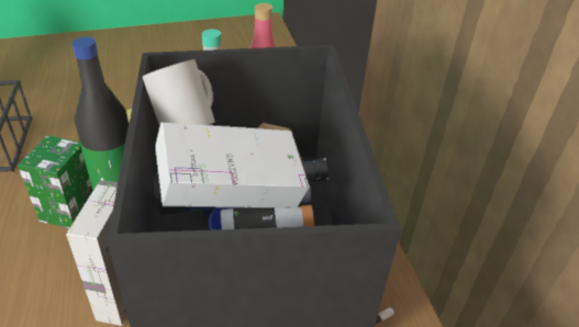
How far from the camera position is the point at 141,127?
28.24 inches

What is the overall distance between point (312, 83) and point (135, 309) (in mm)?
472

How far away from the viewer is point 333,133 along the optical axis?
2.727ft

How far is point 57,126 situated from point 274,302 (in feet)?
2.169

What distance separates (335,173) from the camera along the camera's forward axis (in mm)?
823

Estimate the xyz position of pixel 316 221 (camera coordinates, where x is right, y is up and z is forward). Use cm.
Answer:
(4.3, -9.3, 86.1)

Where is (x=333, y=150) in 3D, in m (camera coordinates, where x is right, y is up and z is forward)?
(0.066, 0.019, 0.835)

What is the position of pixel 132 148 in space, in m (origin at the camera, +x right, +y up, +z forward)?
(-0.194, 0.019, 0.641)

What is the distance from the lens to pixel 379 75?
158.8 cm

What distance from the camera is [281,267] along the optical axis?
1.880 feet

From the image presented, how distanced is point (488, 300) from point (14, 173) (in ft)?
3.206

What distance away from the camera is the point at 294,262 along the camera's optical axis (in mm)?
571

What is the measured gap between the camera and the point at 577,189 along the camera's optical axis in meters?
0.882

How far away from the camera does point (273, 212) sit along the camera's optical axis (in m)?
0.659

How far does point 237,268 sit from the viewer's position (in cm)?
56.7
